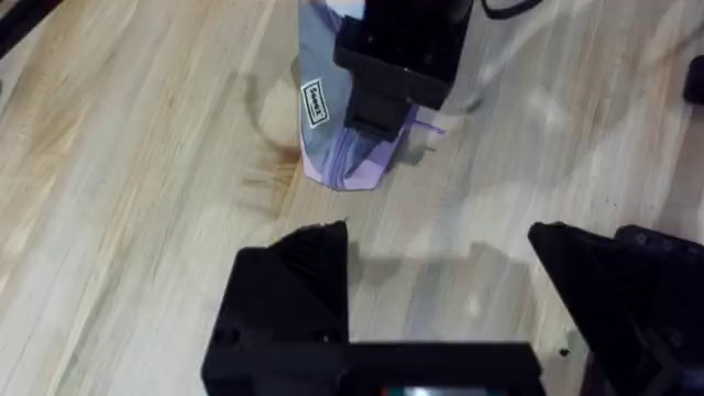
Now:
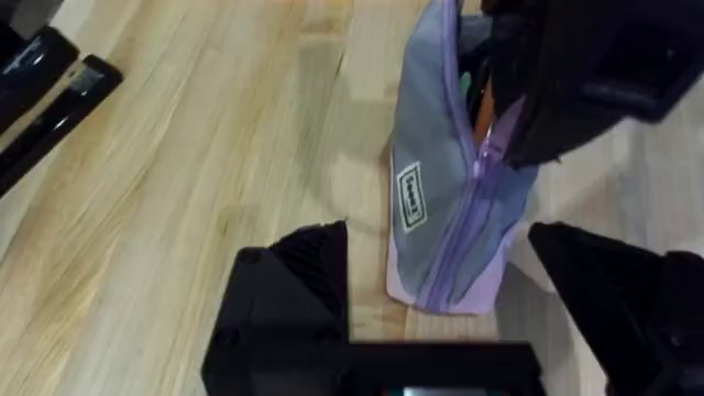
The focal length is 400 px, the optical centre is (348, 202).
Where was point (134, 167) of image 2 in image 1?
[105, 45]
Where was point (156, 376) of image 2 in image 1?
[114, 199]
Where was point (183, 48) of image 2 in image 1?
out of view
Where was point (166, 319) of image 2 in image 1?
[123, 162]
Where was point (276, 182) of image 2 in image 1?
[213, 70]
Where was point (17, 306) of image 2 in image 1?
[17, 141]
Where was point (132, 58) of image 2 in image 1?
out of view
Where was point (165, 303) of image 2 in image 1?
[123, 151]
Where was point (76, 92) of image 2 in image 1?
out of view
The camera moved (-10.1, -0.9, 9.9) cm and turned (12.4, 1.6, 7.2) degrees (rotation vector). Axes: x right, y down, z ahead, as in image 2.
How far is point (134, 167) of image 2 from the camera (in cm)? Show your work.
Match in image 1: (105, 45)
Lens distortion: small
Without the rotation = (105, 45) rotated by (-12.4, -1.6, -7.2) degrees = (90, 167)
Disparity in x = 90 − 134 = -44 px
Pixels from centre = 90 − 348 = -258 px
Depth = (focal length × move right − pixels from centre × move ahead) ÷ disparity = (400 × (-10.1) − (-258) × 9.9) ÷ (-44) = (-4040 − (-2554.2)) ÷ (-44) = -1485.8 ÷ (-44) = 33.8 cm
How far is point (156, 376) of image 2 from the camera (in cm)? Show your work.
Match in image 1: (114, 199)
Lens distortion: small
Without the rotation = (114, 199) rotated by (-12.4, -1.6, -7.2) degrees = (98, 319)
Disparity in x = 98 − 156 = -58 px
Pixels from centre = 98 − 348 = -250 px
Depth = (focal length × move right − pixels from centre × move ahead) ÷ disparity = (400 × (-10.1) − (-250) × 9.9) ÷ (-58) = (-4040 − (-2475)) ÷ (-58) = -1565 ÷ (-58) = 27.0 cm
